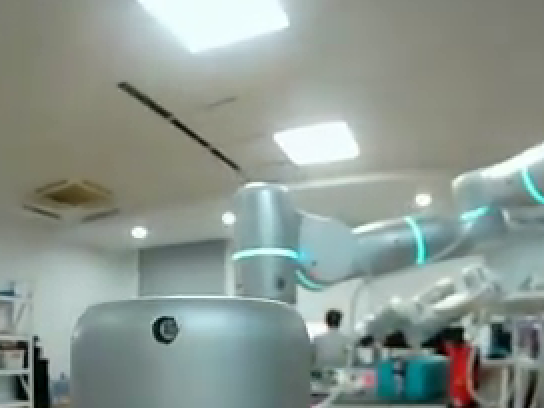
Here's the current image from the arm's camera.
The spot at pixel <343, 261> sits 0.66 meters from the camera.
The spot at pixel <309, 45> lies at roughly 2.43 meters from the camera.
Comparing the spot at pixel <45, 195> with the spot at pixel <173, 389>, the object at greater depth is the spot at pixel <45, 195>.
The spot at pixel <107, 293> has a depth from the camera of 6.06 meters.
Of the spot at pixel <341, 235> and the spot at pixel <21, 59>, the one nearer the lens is the spot at pixel <341, 235>.
